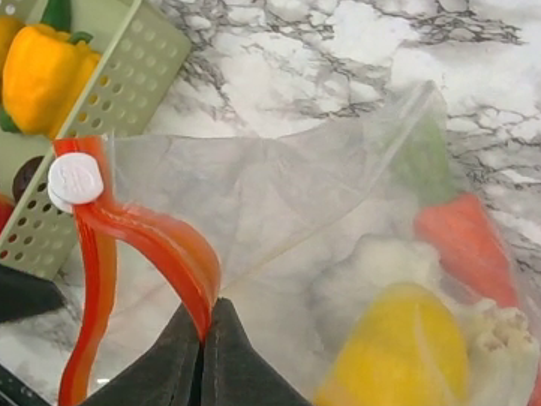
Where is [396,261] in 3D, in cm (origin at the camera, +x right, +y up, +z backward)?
(7.1, -3.3, -33.6)

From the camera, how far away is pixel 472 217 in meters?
0.349

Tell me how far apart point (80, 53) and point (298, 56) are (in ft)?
0.555

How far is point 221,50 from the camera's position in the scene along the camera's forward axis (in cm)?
46.0

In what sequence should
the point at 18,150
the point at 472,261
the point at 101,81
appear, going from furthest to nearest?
the point at 18,150 > the point at 101,81 > the point at 472,261

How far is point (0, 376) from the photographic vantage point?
1.640 feet

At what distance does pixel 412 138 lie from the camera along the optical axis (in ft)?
1.260

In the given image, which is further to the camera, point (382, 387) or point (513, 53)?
point (513, 53)

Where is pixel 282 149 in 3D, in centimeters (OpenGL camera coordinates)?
(0.8, 3.8, -42.1)

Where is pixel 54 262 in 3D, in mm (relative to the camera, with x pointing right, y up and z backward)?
(-177, -49, -471)

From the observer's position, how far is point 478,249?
0.343m

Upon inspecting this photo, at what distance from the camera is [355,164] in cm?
39.9

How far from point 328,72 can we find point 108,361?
27.3cm

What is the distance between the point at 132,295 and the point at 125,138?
0.122m

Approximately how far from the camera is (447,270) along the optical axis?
0.345 meters

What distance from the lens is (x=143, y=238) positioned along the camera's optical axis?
0.429 ft

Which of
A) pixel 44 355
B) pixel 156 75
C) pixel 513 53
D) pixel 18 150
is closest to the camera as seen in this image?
pixel 513 53

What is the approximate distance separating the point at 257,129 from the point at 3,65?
235 millimetres

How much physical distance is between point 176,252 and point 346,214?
0.885ft

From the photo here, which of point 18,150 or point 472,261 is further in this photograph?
point 18,150

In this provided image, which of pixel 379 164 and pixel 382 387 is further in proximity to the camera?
pixel 379 164

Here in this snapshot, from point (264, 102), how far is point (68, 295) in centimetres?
22.7

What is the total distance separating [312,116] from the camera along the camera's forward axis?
418mm
